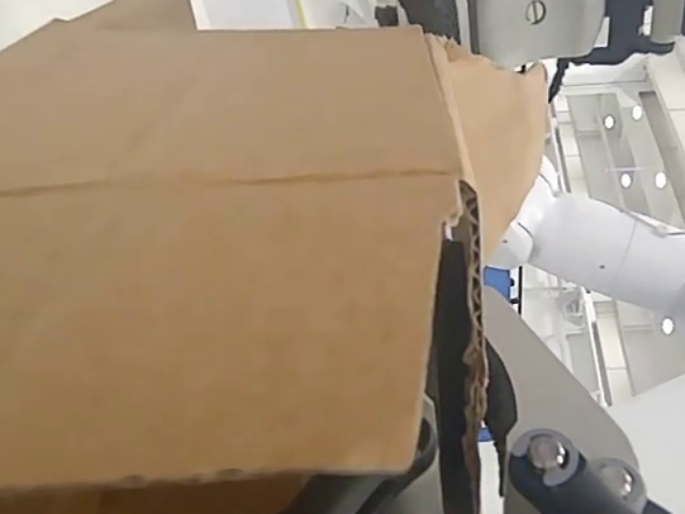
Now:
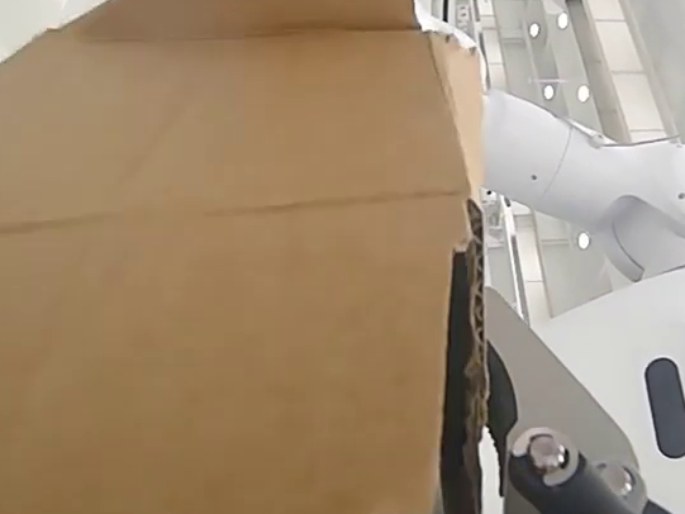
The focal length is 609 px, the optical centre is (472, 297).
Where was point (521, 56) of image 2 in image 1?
[597, 147]
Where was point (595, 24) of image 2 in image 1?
[670, 114]
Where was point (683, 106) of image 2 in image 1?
out of view
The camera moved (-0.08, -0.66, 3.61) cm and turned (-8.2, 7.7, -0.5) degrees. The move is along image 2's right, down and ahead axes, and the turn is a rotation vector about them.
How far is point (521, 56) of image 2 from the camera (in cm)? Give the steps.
In image 1: (597, 147)
Lens distortion: small
Without the rotation = (597, 147) rotated by (8.2, -7.7, 0.5) degrees = (519, 55)
Disparity in x = 519 − 521 = -2 px, too small to triangulate
Estimated depth ≈ 644.8 cm
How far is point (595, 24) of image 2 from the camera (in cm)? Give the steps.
In image 1: (670, 114)
Lens distortion: small
Without the rotation = (670, 114) rotated by (8.2, -7.7, 0.5) degrees = (593, 24)
Disparity in x = 593 − 595 = -2 px, too small to triangulate
Estimated depth ≈ 610.0 cm
